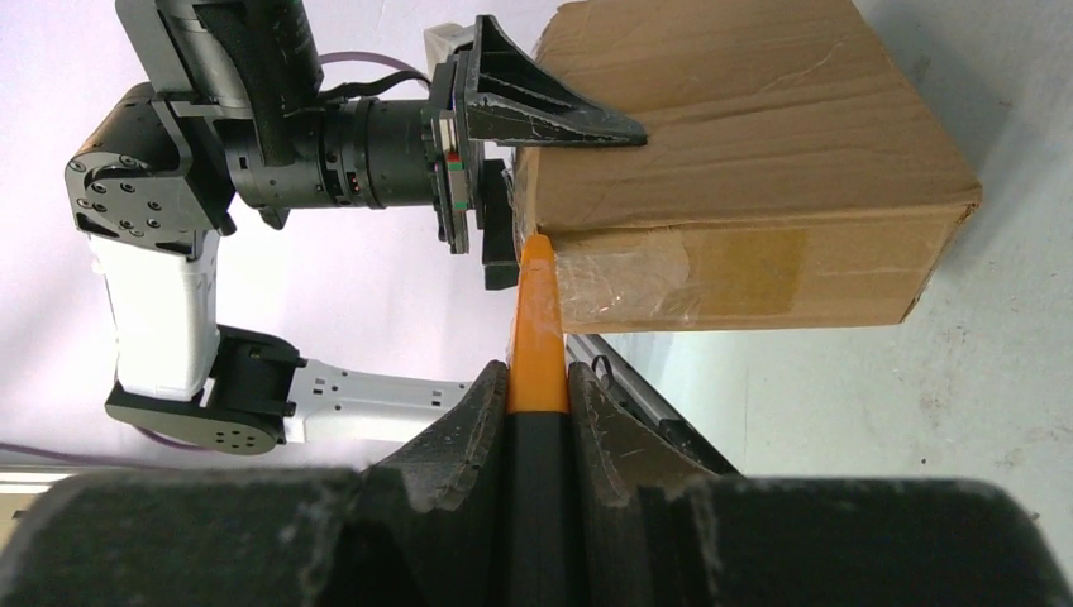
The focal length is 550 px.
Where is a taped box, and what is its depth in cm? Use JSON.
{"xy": [772, 221], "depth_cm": 20.8}
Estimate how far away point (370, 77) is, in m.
0.74
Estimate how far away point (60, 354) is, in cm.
74.3
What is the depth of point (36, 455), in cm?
77.0
